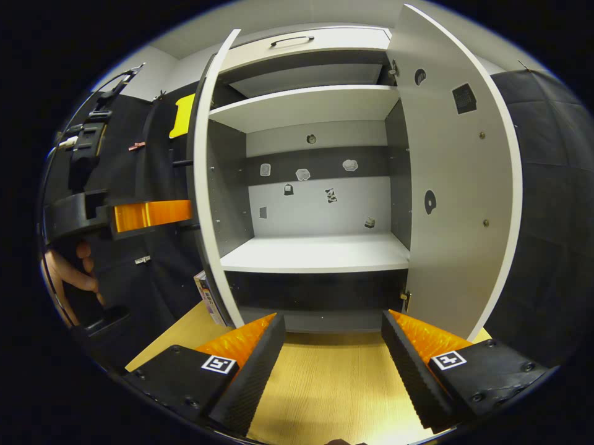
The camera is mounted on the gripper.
Taking 29 cm as the threshold, is the surface at [250, 237] beyond it from the camera? Yes.
How much farther from the viewer is the surface at [284, 88] than the surface at [326, 321]? Estimated 12.5 cm.
Can you tell how far the surface at [317, 321] is from the camera? 45.7 cm, roughly.
